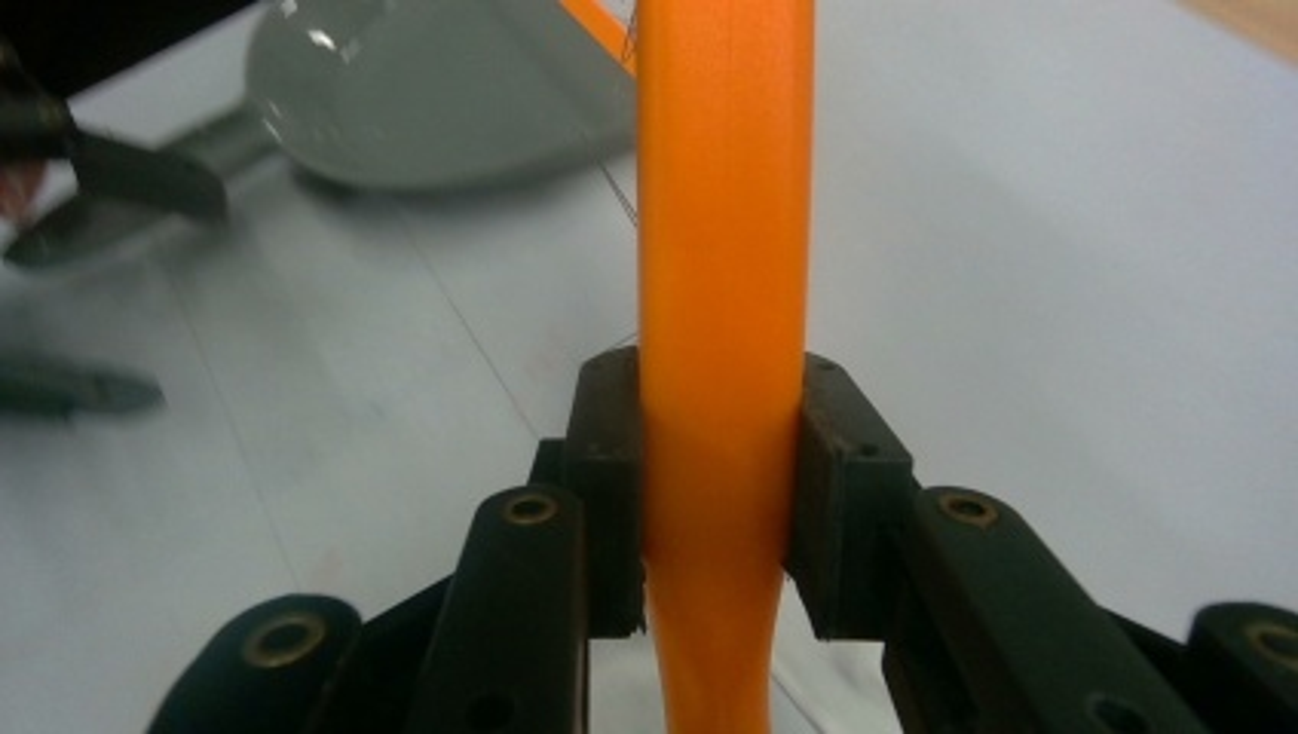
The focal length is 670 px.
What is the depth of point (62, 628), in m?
0.223
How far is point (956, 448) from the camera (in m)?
0.203
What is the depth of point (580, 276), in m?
0.249
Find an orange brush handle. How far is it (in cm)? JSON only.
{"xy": [724, 50], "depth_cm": 7.8}
